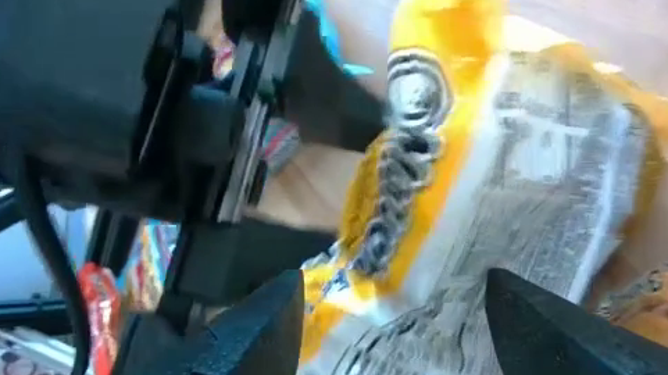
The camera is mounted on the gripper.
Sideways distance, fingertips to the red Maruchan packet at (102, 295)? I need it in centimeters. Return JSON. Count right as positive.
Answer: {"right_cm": -24.0}
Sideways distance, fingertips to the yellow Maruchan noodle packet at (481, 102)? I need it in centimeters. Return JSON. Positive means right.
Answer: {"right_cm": 1.7}
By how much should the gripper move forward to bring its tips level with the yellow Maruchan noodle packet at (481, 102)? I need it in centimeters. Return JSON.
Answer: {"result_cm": 1.0}
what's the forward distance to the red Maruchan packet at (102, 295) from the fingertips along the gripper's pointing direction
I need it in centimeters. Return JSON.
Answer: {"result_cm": 25.0}
